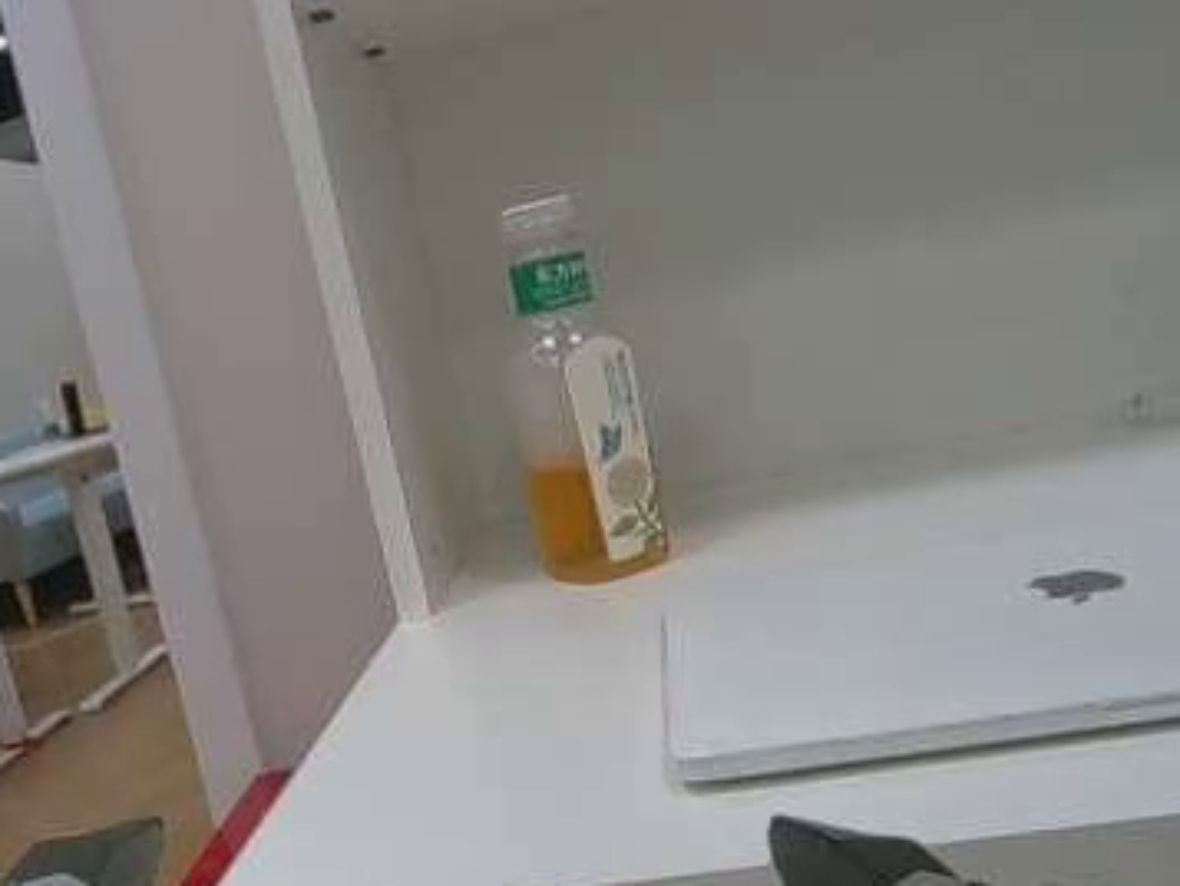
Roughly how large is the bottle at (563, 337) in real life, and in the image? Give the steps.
Actual size ≈ 19.6 cm
Opposite edges: (538, 202), (610, 579)
Size in the image = √((610 - 538)² + (579 - 202)²) = 384 px
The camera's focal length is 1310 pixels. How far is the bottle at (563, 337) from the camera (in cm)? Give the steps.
Depth = focal length × actual size / size in the image = 1310 × 19.6 / 384 = 66.9 cm
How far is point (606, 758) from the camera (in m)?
0.443
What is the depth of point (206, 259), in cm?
90.4
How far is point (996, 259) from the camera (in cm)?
81.4
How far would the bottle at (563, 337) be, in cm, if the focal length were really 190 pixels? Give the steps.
Depth = focal length × actual size / size in the image = 190 × 19.6 / 384 = 9.7 cm
